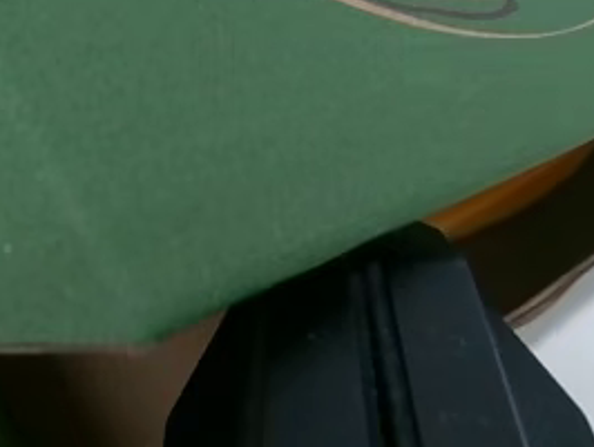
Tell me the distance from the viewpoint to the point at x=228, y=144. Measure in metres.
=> Roughly 0.072 m.
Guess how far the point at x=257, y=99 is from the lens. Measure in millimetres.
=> 77 mm.
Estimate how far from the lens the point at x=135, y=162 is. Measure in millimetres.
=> It's 67 mm away.
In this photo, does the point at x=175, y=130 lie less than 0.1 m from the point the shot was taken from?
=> yes
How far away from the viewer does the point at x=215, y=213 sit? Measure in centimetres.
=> It's roughly 6.7 cm from the lens.
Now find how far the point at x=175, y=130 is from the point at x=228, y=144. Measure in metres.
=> About 0.005 m apart.
